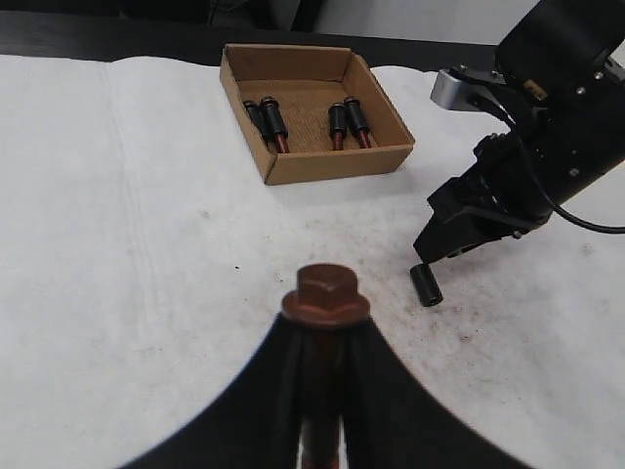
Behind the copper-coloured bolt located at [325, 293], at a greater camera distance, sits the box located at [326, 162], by 34.0 cm.
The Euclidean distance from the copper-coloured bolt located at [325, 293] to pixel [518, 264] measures 43.1 cm.
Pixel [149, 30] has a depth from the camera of 52.4 cm.
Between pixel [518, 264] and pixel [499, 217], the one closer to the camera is pixel [499, 217].
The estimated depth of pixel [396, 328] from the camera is 39.1 cm.
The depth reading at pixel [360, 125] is 51.5 cm.
